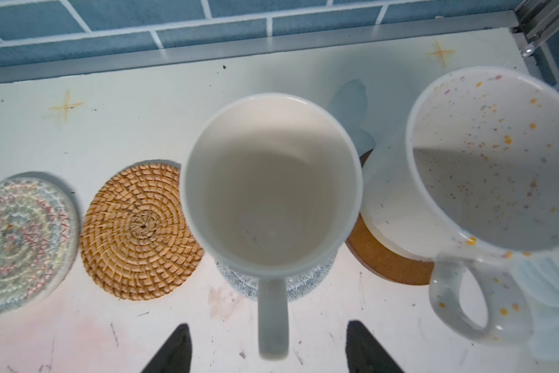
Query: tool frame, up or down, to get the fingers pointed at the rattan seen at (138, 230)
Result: Down
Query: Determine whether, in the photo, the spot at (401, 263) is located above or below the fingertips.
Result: Above
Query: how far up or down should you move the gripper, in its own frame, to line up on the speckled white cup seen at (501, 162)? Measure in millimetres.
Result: Up: 27 millimetres
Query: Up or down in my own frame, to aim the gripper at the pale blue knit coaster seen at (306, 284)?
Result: Down
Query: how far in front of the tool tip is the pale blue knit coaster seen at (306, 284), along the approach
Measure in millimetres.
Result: 88 millimetres
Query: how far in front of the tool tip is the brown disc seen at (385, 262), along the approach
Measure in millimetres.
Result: 93 millimetres
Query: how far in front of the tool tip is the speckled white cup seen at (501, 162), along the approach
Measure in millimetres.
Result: 90 millimetres
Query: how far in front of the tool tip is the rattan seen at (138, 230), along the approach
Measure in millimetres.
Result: 120 millimetres
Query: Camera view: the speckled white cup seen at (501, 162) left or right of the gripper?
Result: Right
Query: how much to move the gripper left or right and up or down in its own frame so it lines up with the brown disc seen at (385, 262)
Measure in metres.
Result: Right: 0.095 metres and down: 0.051 metres
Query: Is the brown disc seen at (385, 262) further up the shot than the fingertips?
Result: Yes
